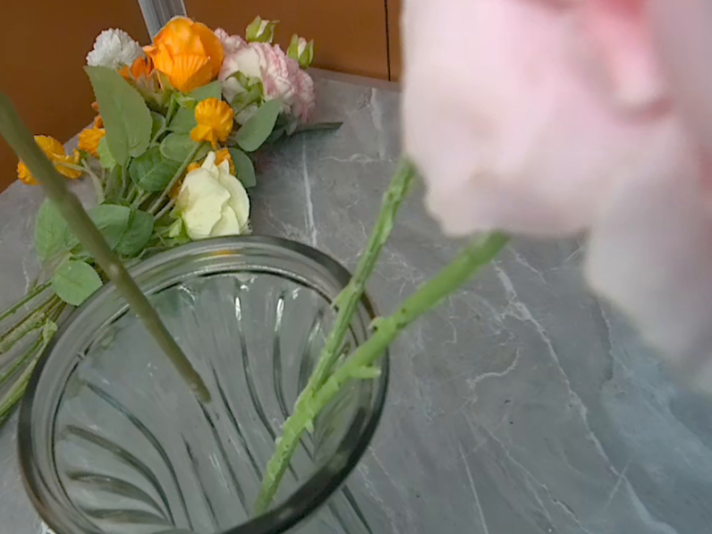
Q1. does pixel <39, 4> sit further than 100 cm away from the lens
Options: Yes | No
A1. No

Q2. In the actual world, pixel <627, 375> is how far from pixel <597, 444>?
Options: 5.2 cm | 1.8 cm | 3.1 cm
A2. 5.2 cm

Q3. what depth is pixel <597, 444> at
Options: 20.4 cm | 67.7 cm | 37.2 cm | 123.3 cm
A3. 37.2 cm

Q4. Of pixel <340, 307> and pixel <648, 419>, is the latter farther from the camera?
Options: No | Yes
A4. Yes

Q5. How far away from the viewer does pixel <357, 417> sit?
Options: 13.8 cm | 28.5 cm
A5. 13.8 cm

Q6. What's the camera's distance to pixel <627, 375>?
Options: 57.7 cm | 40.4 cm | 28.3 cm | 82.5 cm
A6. 40.4 cm

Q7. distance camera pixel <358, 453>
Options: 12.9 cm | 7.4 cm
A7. 12.9 cm

